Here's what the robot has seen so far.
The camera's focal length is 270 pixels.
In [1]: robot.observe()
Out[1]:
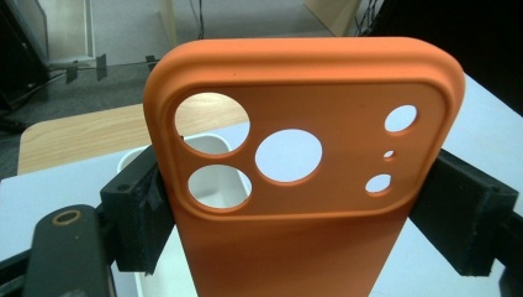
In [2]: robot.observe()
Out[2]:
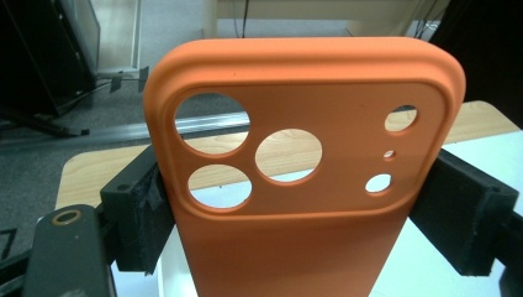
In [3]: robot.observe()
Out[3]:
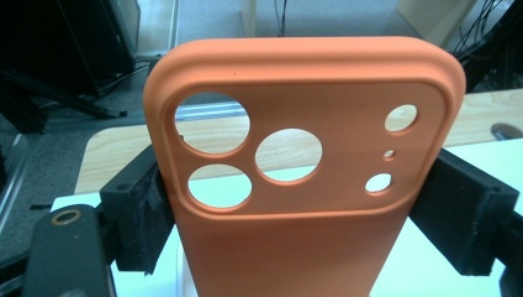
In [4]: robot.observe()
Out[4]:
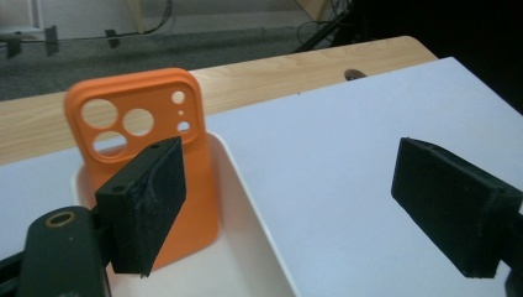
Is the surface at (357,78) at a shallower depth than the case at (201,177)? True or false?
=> False
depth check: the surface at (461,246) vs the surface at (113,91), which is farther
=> The surface at (113,91)
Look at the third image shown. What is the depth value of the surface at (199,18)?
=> Approximately 1.90 metres
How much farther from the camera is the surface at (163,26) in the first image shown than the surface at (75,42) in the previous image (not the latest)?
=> 0.87 metres
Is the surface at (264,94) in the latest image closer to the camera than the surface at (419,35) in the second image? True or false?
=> True
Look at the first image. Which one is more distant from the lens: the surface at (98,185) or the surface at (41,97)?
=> The surface at (41,97)
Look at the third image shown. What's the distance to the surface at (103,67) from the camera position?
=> Approximately 1.28 metres
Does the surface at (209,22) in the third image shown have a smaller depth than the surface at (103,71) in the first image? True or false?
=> False
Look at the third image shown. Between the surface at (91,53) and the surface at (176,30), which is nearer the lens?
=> The surface at (91,53)
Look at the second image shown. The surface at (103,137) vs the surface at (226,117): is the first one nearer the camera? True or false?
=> True
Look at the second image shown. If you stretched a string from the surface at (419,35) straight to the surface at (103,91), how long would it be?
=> Approximately 1.97 metres
